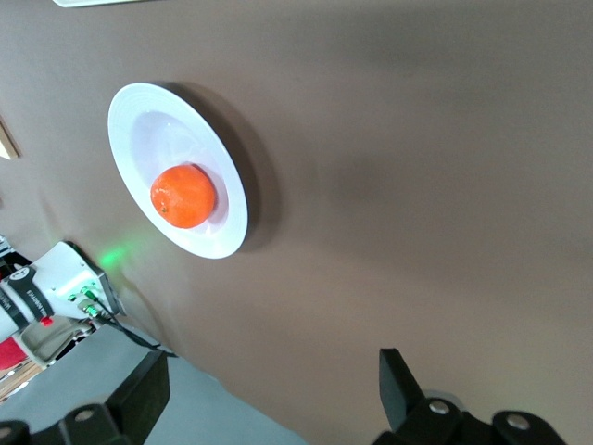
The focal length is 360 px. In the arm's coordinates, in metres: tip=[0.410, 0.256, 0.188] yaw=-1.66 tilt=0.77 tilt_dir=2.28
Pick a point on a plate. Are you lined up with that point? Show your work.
Plate: pixel (157, 133)
Where the gripper would land if lowered straight down: (413, 182)
Error right in the picture: about -0.299 m
Error up in the picture: about -0.020 m (measured in the arm's xy plane; from this camera angle, the point appears above the landing spot)
Picture right, in the arm's axes = (cos(yaw), sin(yaw)) = (cos(-1.66), sin(-1.66)) = (-0.089, -0.996)
Picture up, in the arm's axes = (-sin(yaw), cos(yaw)) = (0.996, -0.089)
Move = error right * picture right + error up * picture up = -0.299 * (-0.089, -0.996) + (-0.020) * (0.996, -0.089) = (0.007, 0.300) m
Target = tip + move = (0.410, 0.256) + (0.007, 0.300) = (0.417, 0.556) m
Length of the move = sqrt(0.007^2 + 0.300^2) = 0.300 m
Lined up (within 0.02 m)? 0.300 >= 0.02, so no
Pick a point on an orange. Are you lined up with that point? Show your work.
Orange: pixel (182, 194)
Where the gripper would land if lowered straight down: (413, 182)
Error right in the picture: about -0.231 m
Error up in the picture: about -0.063 m
Picture right, in the arm's axes = (cos(yaw), sin(yaw)) = (cos(-1.66), sin(-1.66)) = (-0.089, -0.996)
Picture up, in the arm's axes = (-sin(yaw), cos(yaw)) = (0.996, -0.089)
Move = error right * picture right + error up * picture up = -0.231 * (-0.089, -0.996) + (-0.063) * (0.996, -0.089) = (-0.042, 0.236) m
Target = tip + move = (0.410, 0.256) + (-0.042, 0.236) = (0.368, 0.492) m
Length of the move = sqrt((-0.042)^2 + 0.236^2) = 0.240 m
Lined up (within 0.02 m)? 0.240 >= 0.02, so no
